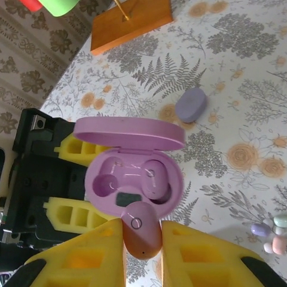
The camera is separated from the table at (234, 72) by 0.393 metres.
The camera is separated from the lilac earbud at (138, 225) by 0.085 metres.
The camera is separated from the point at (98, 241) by 0.073 metres.
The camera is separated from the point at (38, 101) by 0.696 metres.
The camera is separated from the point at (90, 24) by 0.705 metres.
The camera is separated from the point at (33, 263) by 0.061 metres.
